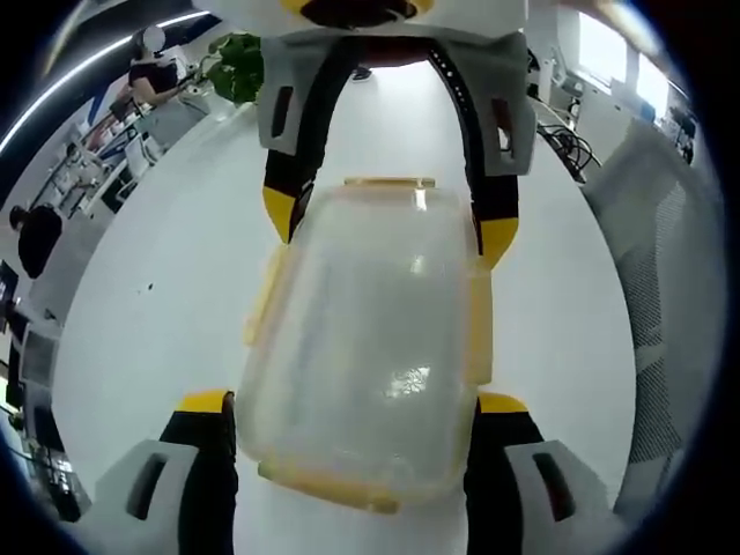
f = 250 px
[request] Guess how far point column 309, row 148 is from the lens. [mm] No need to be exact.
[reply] About 107 millimeters
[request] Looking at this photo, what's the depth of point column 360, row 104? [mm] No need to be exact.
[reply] About 408 millimeters
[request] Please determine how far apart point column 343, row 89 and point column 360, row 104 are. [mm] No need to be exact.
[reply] About 169 millimeters
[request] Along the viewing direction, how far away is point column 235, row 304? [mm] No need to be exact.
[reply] About 210 millimeters
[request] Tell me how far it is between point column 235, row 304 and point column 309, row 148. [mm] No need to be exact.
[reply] About 166 millimeters
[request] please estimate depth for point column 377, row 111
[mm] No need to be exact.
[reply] About 373 millimeters
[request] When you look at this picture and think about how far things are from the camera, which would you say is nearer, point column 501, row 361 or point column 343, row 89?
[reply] Point column 501, row 361
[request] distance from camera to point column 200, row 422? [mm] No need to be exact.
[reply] About 66 millimeters
